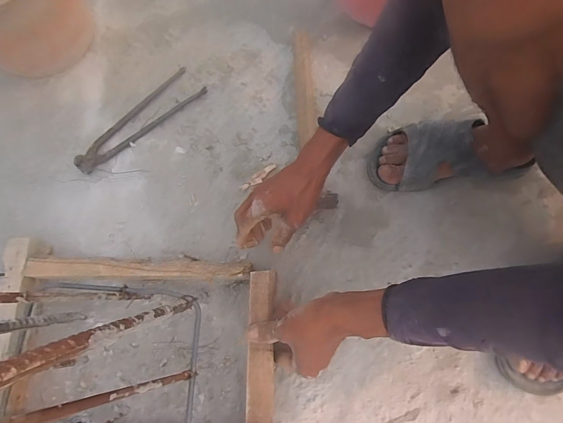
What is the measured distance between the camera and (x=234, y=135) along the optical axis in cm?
59.9

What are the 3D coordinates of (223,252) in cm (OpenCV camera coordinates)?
(-9.1, 6.4, 53.6)

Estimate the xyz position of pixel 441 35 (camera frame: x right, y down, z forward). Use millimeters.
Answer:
(180, -198, 384)

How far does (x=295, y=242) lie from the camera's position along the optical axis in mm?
546

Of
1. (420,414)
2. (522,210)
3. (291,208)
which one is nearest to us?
(291,208)

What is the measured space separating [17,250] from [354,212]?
501mm

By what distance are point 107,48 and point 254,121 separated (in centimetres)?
30.4

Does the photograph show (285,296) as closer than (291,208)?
No

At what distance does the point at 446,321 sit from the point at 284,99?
0.454 m

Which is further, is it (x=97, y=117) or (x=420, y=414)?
(x=97, y=117)

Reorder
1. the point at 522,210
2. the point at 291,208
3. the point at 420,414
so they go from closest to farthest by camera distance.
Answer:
the point at 291,208 < the point at 420,414 < the point at 522,210

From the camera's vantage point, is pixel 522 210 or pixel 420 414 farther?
pixel 522 210

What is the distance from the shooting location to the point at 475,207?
57.5 centimetres

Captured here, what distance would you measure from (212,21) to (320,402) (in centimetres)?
67.2

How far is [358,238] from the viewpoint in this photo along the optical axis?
0.557 meters

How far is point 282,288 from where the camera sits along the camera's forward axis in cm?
52.3

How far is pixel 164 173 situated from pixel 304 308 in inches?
13.24

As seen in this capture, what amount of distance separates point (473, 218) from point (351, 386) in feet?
1.096

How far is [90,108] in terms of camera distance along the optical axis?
1.921 feet

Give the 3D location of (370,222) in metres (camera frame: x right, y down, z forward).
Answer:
(0.147, 0.019, 0.566)

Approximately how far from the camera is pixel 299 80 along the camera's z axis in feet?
2.054

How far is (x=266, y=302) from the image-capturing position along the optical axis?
459mm

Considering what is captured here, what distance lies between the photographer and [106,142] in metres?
0.570
